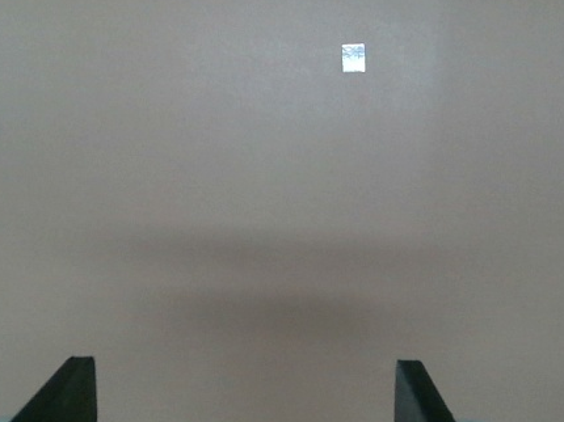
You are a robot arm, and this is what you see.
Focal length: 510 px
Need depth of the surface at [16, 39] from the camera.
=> 55.4cm.
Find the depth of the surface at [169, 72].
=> 55.4cm.
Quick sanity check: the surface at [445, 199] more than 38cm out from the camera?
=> Yes.
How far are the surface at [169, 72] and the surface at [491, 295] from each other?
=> 43.8cm.
